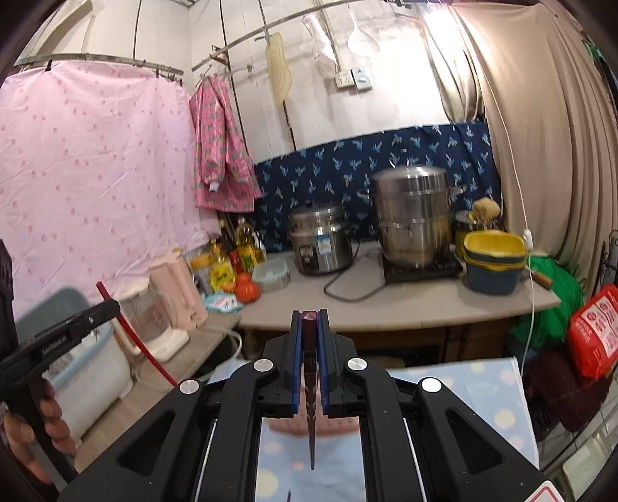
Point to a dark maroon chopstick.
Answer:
(311, 433)

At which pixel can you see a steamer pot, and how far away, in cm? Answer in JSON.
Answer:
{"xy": [413, 216], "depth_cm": 68.0}

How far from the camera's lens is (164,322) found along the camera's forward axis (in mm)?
629

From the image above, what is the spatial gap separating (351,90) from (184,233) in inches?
43.03

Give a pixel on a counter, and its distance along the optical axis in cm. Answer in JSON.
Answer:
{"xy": [425, 305], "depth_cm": 63.7}

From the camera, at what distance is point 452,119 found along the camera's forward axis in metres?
0.87

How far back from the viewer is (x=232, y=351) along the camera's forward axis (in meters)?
0.79

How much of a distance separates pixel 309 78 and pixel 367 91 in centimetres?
31.2

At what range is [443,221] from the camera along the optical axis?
685 mm

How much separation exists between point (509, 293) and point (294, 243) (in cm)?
81.4

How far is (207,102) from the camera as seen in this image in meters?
0.94

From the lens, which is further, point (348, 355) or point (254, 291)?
point (254, 291)

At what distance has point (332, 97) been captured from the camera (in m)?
1.01

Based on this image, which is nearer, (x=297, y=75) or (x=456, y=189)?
(x=456, y=189)

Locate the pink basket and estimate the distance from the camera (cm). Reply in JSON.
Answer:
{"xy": [283, 426], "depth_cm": 37.5}

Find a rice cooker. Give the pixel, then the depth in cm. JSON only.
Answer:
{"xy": [321, 239], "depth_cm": 90.0}

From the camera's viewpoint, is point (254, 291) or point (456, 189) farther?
point (254, 291)

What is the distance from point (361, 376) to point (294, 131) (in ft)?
4.20

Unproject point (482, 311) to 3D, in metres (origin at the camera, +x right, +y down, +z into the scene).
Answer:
(0.479, 0.144, 0.532)

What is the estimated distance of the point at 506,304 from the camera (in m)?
0.52

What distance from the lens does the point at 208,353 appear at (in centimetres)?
59.5

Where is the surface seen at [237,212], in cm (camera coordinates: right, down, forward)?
(-38.6, -24.8, 121.0)
